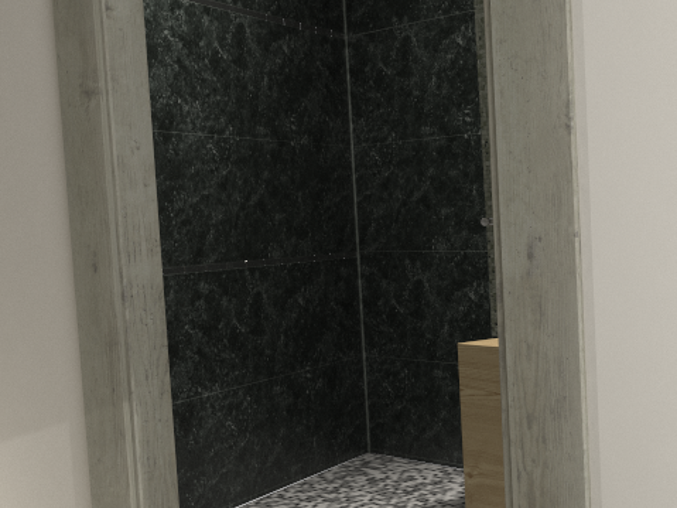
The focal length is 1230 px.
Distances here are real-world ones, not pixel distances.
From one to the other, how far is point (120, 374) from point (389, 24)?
3.41 metres

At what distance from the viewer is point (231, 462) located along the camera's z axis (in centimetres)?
560

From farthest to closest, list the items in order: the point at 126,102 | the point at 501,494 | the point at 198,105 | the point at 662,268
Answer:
the point at 198,105
the point at 501,494
the point at 126,102
the point at 662,268

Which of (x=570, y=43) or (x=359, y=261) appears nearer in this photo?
(x=570, y=43)

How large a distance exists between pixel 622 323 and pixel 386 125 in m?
4.03

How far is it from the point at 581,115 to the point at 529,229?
262 mm

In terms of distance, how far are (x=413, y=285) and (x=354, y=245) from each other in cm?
49

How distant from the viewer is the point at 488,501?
4917 millimetres

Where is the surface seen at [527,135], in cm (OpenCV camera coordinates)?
(39, -25, 255)

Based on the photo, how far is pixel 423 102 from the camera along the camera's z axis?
6145mm

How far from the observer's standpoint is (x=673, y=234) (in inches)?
94.6

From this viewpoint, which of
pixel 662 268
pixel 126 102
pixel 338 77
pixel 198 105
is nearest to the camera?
pixel 662 268

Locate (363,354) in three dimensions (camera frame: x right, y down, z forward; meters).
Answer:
(0.14, 0.53, 6.68)

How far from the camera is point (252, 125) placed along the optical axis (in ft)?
19.2

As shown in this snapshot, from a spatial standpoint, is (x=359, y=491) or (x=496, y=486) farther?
(x=359, y=491)

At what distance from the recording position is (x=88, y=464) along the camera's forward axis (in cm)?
347

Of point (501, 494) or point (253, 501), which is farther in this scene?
point (253, 501)

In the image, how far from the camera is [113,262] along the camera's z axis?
11.0ft

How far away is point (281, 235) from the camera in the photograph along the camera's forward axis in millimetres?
6033

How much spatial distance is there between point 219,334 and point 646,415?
332 centimetres

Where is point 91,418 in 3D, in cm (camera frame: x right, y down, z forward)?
(-63, 43, 343)

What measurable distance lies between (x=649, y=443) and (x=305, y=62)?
13.5 feet

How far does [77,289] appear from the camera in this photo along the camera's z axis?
11.3 ft
